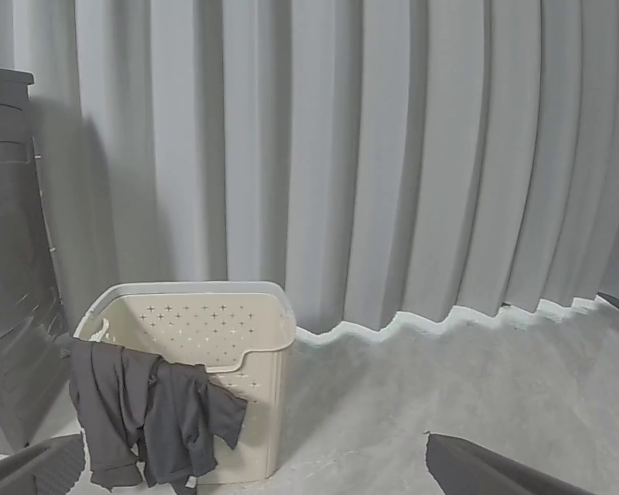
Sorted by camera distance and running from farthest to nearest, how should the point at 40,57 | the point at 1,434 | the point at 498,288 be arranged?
the point at 498,288, the point at 40,57, the point at 1,434

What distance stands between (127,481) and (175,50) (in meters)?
1.01

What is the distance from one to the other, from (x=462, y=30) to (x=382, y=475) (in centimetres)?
119.2

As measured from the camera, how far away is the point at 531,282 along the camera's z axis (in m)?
1.34

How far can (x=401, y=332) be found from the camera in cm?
129.0

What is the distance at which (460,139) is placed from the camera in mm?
1096

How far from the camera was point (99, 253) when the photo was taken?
1032 mm

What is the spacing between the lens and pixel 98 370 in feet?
1.60

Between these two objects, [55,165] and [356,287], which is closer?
[55,165]

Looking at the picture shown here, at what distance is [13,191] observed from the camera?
65.3cm

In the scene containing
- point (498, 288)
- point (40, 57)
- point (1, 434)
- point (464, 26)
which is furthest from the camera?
point (498, 288)

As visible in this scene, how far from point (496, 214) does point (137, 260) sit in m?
1.18

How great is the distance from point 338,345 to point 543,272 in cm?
84.8

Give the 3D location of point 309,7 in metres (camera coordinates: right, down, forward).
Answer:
(0.018, -0.655, 0.905)

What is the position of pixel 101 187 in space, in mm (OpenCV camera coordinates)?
(-594, -179, 946)

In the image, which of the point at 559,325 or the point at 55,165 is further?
the point at 559,325

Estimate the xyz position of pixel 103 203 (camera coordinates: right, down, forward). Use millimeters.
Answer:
(-594, -132, 960)

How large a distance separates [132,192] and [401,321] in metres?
1.03

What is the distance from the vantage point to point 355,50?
0.96 meters

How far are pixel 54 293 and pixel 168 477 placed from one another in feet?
2.01

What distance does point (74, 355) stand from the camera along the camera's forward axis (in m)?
0.49

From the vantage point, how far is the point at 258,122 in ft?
3.14

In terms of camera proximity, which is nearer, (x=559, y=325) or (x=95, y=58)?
(x=95, y=58)
